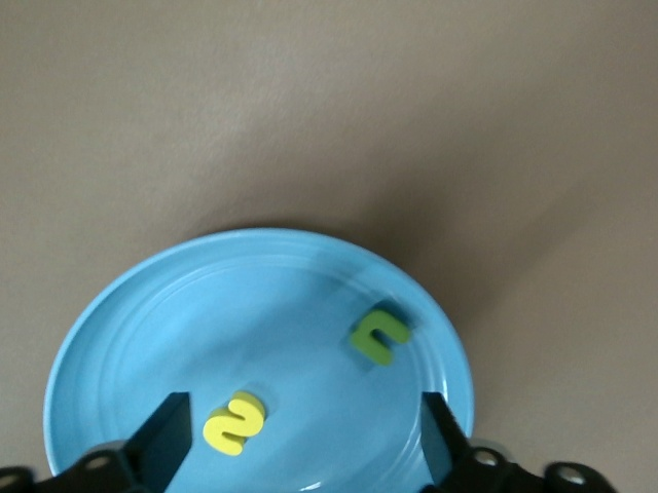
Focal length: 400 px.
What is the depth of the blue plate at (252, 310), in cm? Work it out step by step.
Real size ≈ 18.0 cm
Edge pixels: (56, 361), (466, 361)
Size in the image = 466 − 56 = 410 px
Depth = focal length × real size ÷ size in the image = 400 × 18.0 ÷ 410 = 17.6 cm
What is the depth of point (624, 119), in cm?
19.4
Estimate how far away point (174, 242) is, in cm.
18.7
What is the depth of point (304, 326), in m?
0.194
